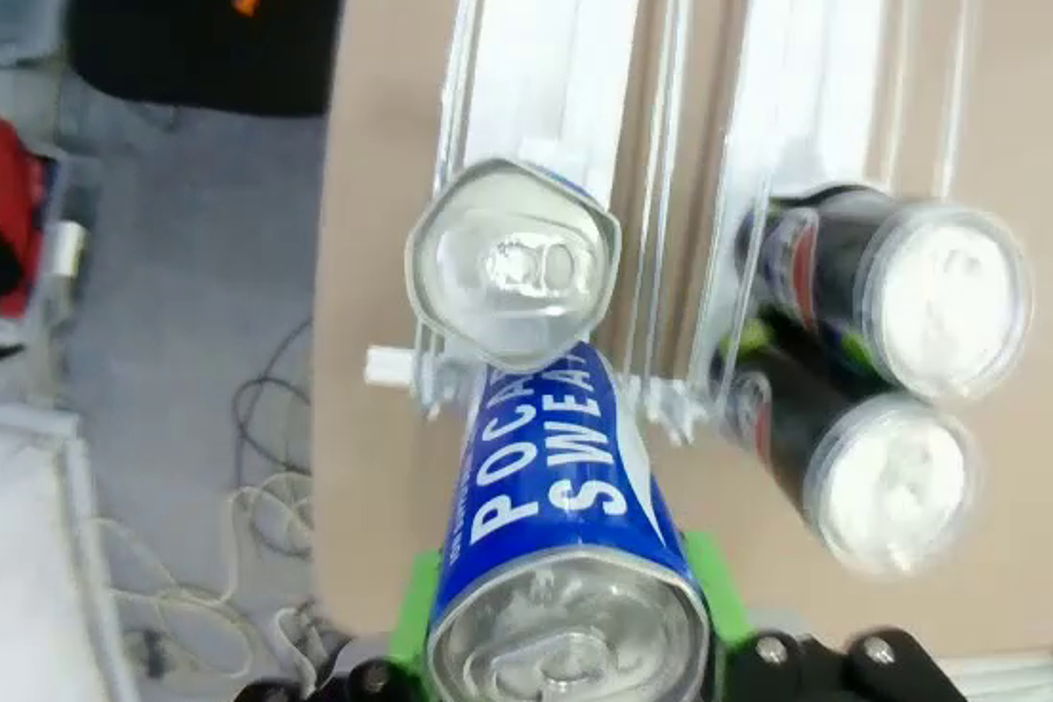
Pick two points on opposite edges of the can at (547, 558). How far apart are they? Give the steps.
Real size ≈ 4.4 cm
Edges: (437, 589), (672, 523)
Size in the image = sqrt((672 - 437)^2 + (589 - 523)^2) = 244 px
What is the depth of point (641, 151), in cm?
29.3
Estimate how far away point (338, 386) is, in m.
0.329
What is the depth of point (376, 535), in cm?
35.5
